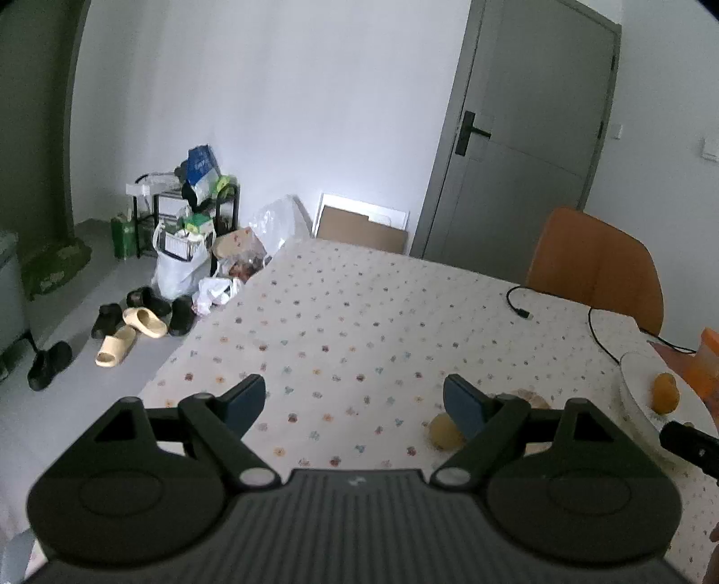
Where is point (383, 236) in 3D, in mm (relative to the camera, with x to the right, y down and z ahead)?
(128, -325, 1654)

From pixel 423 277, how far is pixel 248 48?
1683 mm

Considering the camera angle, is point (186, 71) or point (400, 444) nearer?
point (400, 444)

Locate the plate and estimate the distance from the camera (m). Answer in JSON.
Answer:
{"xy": [629, 395], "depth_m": 0.256}

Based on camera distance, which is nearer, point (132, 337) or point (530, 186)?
point (132, 337)

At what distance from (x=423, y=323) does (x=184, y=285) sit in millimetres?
1414

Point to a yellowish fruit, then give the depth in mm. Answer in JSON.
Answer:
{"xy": [443, 431], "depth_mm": 220}

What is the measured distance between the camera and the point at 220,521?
44 millimetres

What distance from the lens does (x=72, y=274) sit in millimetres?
1425

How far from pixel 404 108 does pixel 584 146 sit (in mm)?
985

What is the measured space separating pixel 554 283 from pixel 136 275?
1.911m

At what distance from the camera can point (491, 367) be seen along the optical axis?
32.4 centimetres

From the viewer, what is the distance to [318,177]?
1629mm

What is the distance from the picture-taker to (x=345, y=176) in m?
1.614

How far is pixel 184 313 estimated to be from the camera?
1.372 m

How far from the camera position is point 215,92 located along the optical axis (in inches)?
56.74

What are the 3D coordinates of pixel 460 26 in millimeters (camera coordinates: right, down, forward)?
(502, -1345, 1166)

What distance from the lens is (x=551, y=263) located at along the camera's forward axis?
649 mm

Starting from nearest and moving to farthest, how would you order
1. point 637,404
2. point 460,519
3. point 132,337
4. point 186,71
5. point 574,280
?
1. point 460,519
2. point 637,404
3. point 574,280
4. point 132,337
5. point 186,71
